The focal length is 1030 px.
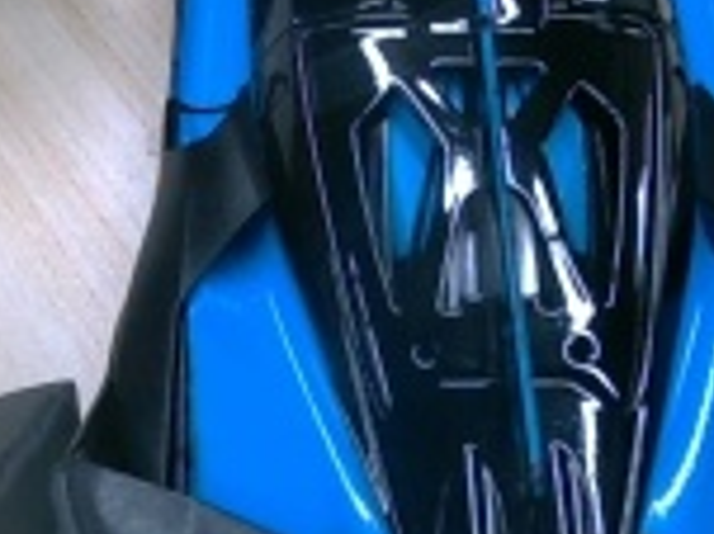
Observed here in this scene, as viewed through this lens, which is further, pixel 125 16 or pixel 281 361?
pixel 125 16

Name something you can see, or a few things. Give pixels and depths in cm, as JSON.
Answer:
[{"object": "blue toy car", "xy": [479, 177], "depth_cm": 9.2}]

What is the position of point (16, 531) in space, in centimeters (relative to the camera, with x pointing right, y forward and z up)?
(-2.6, 7.6, -2.0)

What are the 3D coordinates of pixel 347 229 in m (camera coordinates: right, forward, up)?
(-0.001, 0.092, 0.003)

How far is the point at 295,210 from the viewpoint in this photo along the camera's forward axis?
94 mm

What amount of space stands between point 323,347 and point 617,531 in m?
0.028

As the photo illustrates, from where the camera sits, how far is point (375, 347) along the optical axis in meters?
0.086

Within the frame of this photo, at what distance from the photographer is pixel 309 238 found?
92 mm

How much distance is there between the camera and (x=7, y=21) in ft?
0.499

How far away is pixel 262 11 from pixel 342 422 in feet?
0.160

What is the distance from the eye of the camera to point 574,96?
3.76 inches

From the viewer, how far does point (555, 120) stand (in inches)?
3.72

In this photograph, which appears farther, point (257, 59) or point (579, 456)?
point (257, 59)

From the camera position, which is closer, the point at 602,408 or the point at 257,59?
the point at 602,408

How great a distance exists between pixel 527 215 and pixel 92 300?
0.189 ft

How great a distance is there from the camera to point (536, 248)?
89 mm

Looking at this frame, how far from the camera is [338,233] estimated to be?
92 mm
